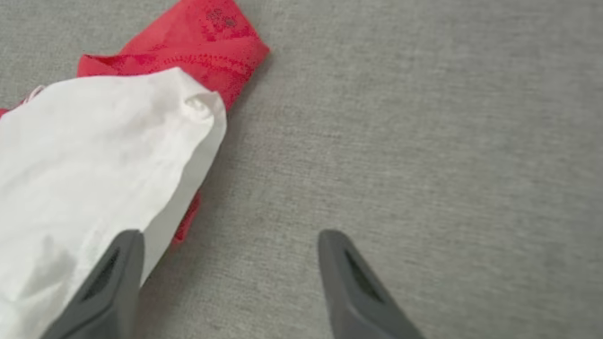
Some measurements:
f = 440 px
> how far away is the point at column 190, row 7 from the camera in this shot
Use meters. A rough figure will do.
Estimated at 0.21 meters.
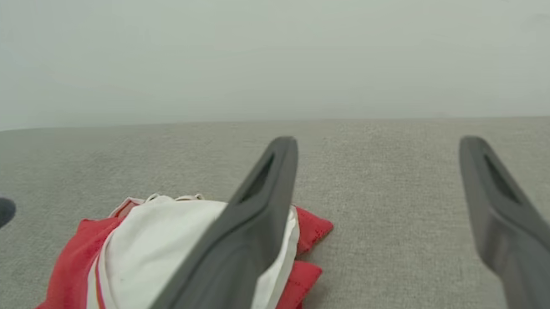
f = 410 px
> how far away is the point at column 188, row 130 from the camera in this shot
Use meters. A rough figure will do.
Estimated at 0.55 meters.
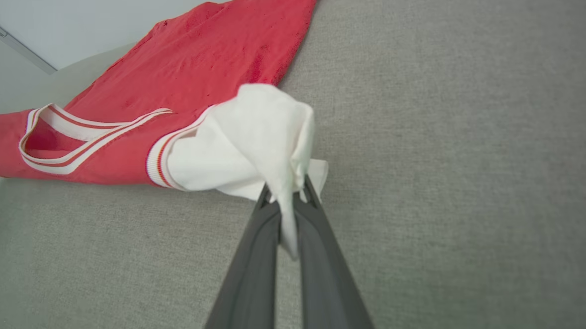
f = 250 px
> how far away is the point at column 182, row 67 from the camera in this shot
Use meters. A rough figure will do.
Estimated at 0.28 meters.
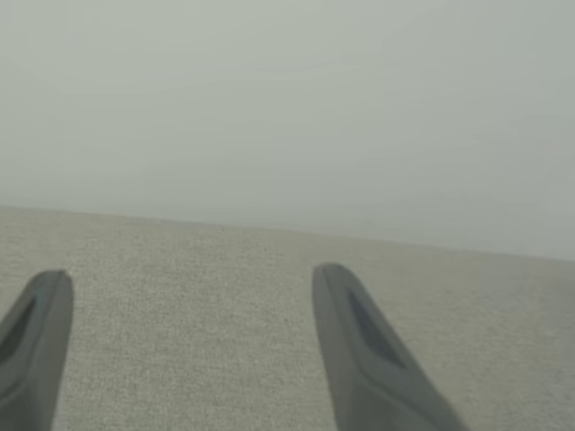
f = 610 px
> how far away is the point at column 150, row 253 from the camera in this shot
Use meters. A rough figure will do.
Estimated at 0.41 meters.
